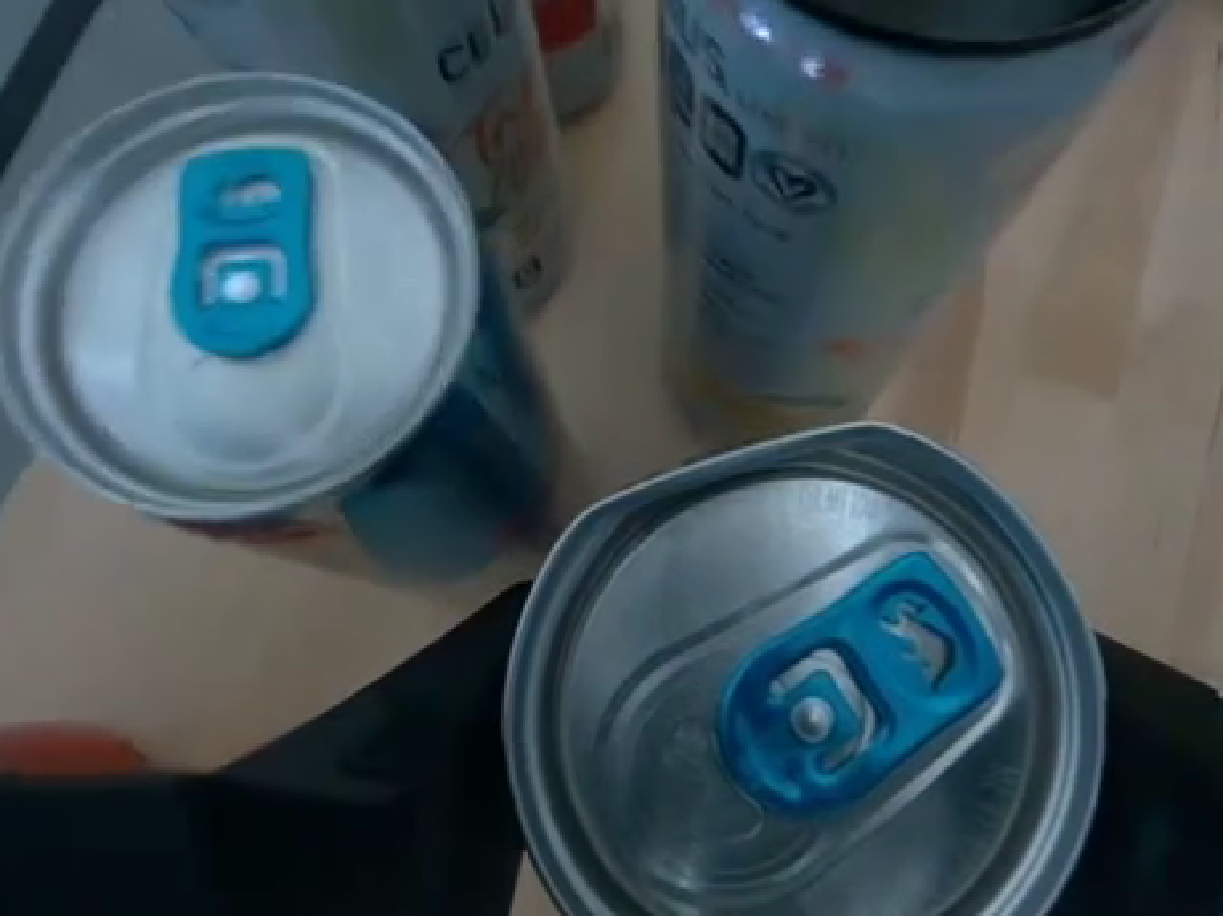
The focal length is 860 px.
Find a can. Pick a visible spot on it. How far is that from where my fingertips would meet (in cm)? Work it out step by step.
Where the fingertips would meet: pixel (782, 637), depth ~ 11.0 cm
Can: pixel (807, 691), depth ~ 7.5 cm
Forward = object depth - fingertip depth = 7.5 - 11.0 = -3.5 cm
Right of the fingertips ~ -0.1 cm
Down from the fingertips ~ -0.1 cm
Straight-line distance = sqrt(forward**2 + right**2 + down**2) = sqrt((-3.5)**2 + (-0.1)**2 + (-0.1)**2) = 3.5 cm
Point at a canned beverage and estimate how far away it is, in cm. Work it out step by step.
Location: (263, 370)
Opposite edges: (229, 536), (346, 92)
Size in the image = sqrt((346 - 229)**2 + (536 - 92)**2) = 459 px
True size ~ 5.1 cm
Depth = focal length * true size / size in the image = 860 * 5.1 / 459 = 9.6 cm
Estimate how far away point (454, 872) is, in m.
0.070
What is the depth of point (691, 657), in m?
0.079
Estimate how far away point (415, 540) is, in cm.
12.0
